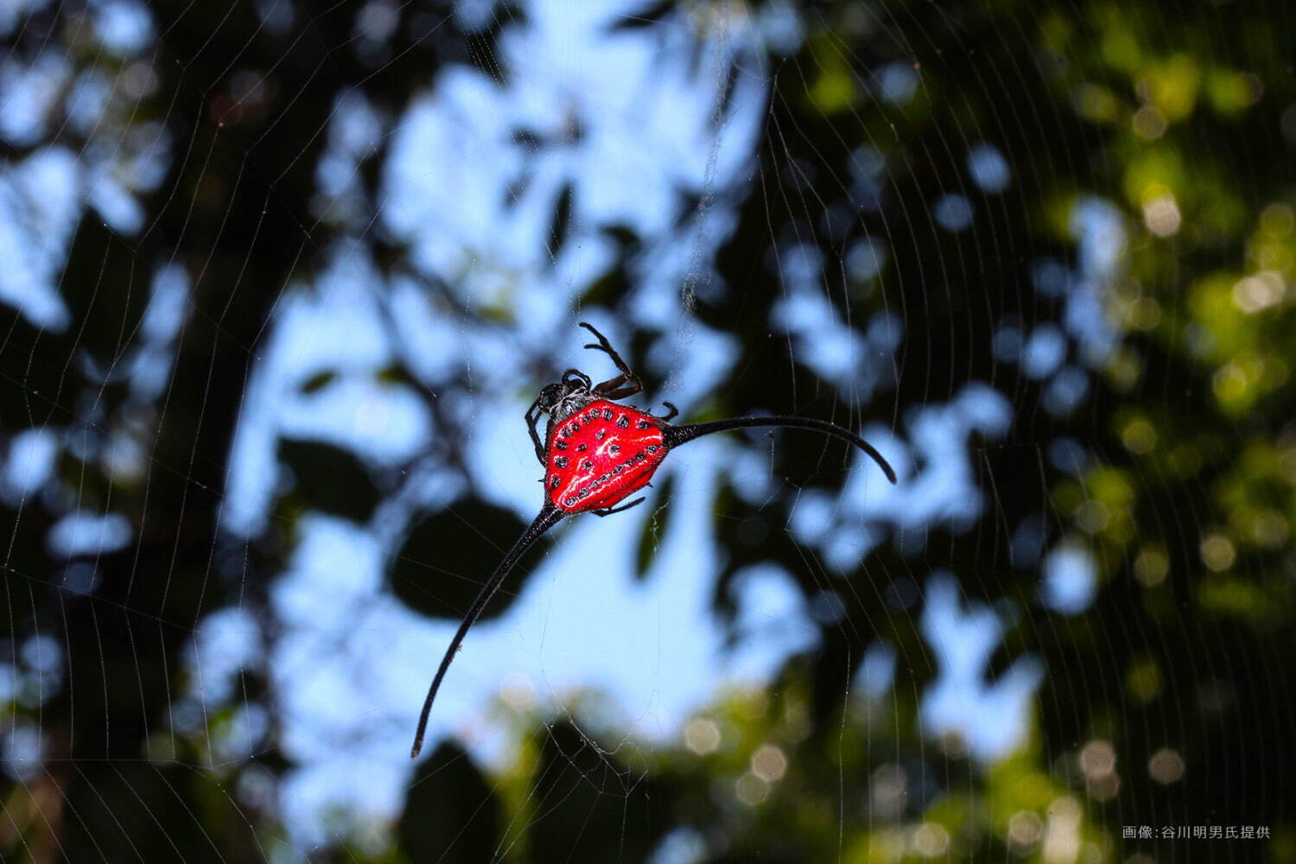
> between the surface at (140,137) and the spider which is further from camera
The surface at (140,137)
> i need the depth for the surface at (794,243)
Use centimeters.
11.1 centimetres
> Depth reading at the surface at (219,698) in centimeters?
10.8 centimetres
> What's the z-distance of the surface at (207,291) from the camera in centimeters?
9.6 centimetres
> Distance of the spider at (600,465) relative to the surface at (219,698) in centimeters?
5.3 centimetres
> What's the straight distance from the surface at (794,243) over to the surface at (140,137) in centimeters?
5.9 centimetres
